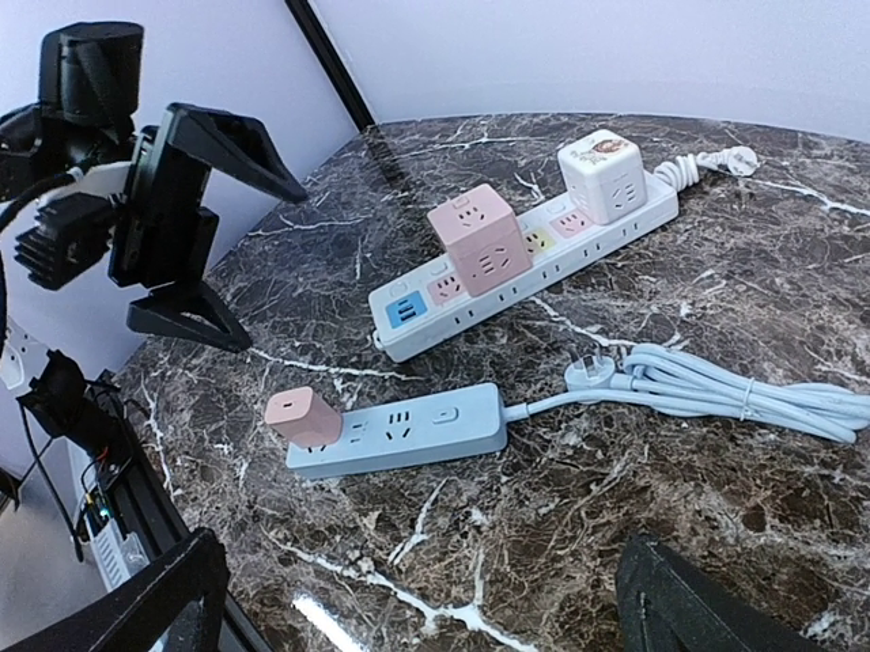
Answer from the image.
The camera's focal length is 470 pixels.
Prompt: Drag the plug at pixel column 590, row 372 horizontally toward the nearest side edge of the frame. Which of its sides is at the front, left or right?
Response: right

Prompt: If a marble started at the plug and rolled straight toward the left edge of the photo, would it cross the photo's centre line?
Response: yes

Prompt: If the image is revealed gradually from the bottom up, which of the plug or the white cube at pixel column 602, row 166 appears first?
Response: the plug

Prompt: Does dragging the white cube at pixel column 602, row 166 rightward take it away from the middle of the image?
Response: yes

